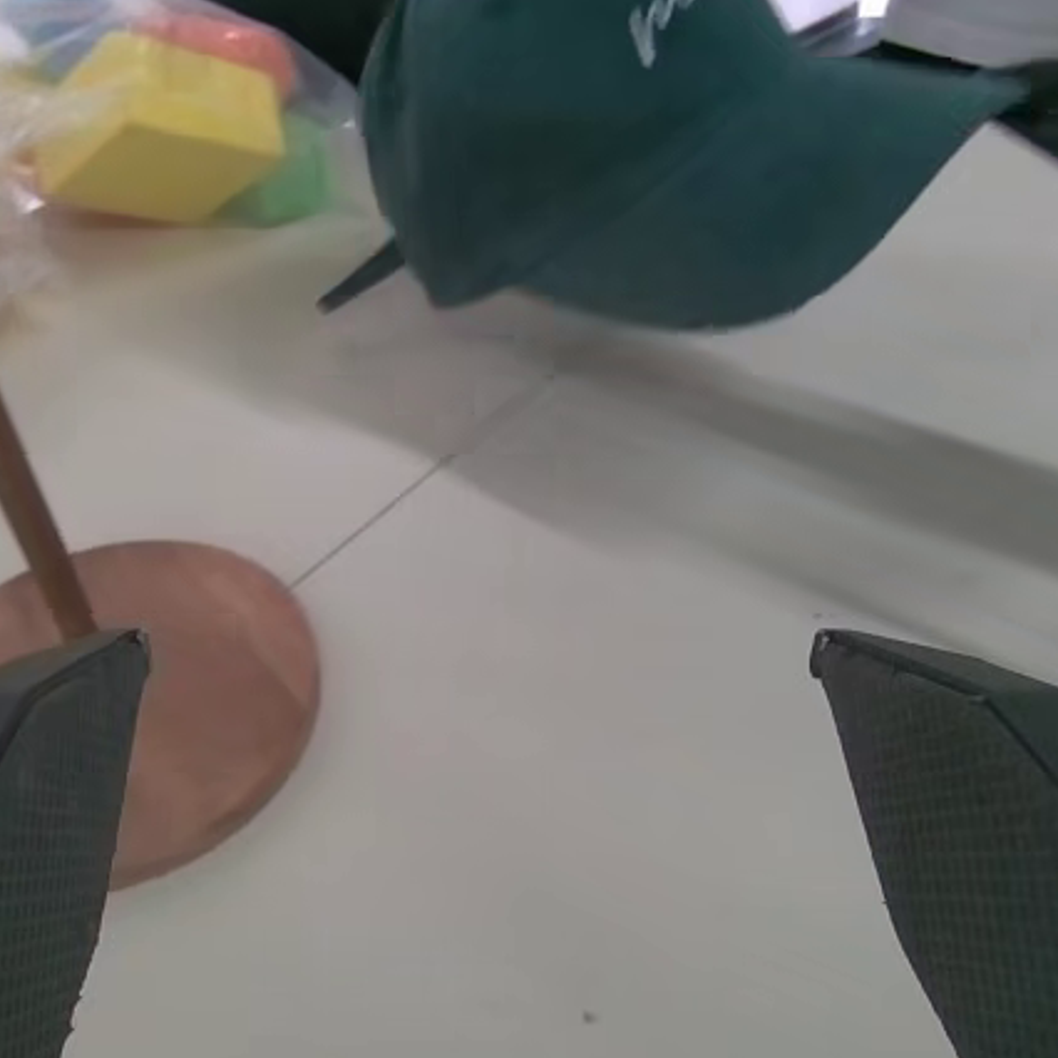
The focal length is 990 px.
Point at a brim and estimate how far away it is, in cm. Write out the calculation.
Position in the image: (728, 237)
Edges: (726, 127), (835, 281)
Span in the image = √((835 − 726)² + (281 − 127)²) = 189 px
True span ≈ 5.8 cm
Depth = focal length × true span ÷ span in the image = 990 × 5.8 ÷ 189 = 30.4 cm
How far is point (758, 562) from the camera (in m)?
0.342
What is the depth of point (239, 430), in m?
0.422
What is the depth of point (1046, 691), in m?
0.075
